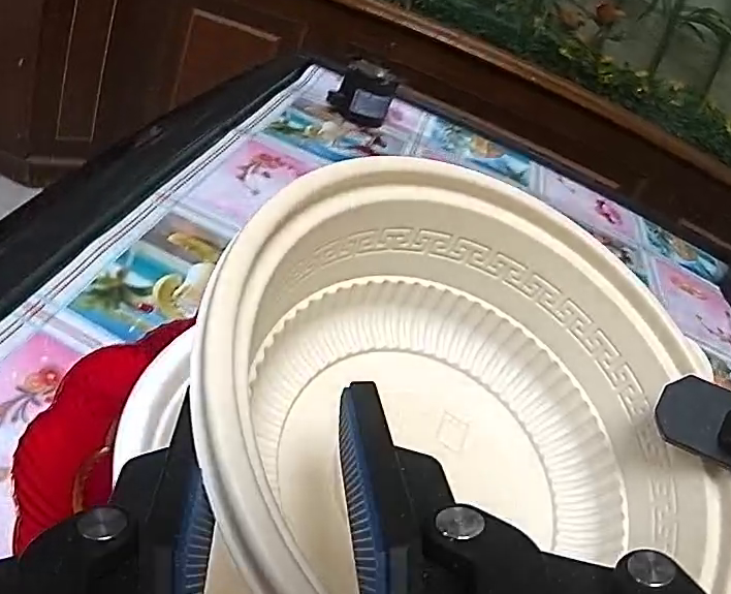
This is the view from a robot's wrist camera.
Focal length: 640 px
The white bowl @ (149, 416) is how far from the camera?
A: 25.5 centimeters
B: 13.4 centimeters

B

From the camera, how far is the cream plate @ (479, 385)?
A: 6.1 centimeters
B: 10.5 centimeters
C: 18.0 centimeters

C

Which is farther from the spot the photo was taken from, point (32, 11) or point (549, 473)?
A: point (32, 11)
B: point (549, 473)

A

How far does the camera sit from point (488, 255)?
A: 18.0 centimeters
B: 39.1 centimeters

A

If I'm looking through this camera, how far away is point (687, 223)?
A: 140.9 centimeters
B: 216.0 centimeters

A

Is the gap between the camera and point (239, 21) smaller than 80 centimeters?
A: Yes
B: No

B

What's the camera depth reading for point (276, 229)?
A: 12.8 centimeters
B: 25.0 centimeters
C: 48.8 centimeters

A

